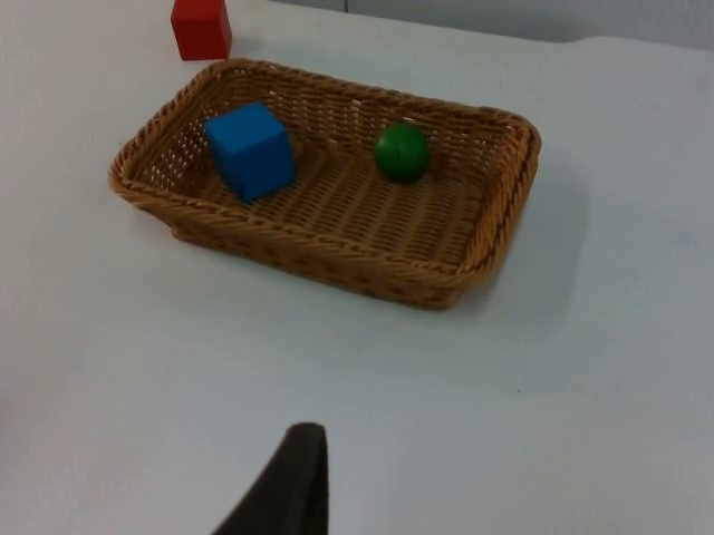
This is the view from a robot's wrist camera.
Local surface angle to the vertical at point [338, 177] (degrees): 89
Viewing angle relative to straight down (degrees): 42
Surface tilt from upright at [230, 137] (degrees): 89
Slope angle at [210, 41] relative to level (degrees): 89
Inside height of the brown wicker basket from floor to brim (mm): 51
